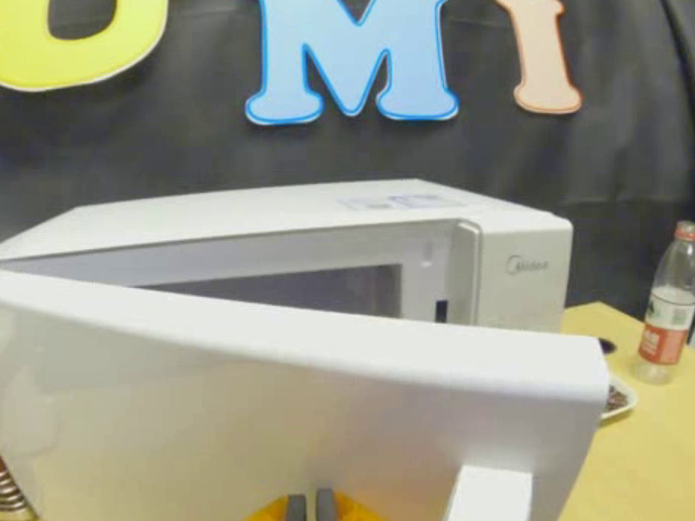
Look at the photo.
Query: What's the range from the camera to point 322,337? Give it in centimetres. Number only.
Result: 14.1
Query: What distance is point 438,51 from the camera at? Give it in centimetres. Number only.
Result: 75.7
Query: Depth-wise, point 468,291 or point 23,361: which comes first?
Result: point 23,361
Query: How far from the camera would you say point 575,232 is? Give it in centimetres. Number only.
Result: 87.2
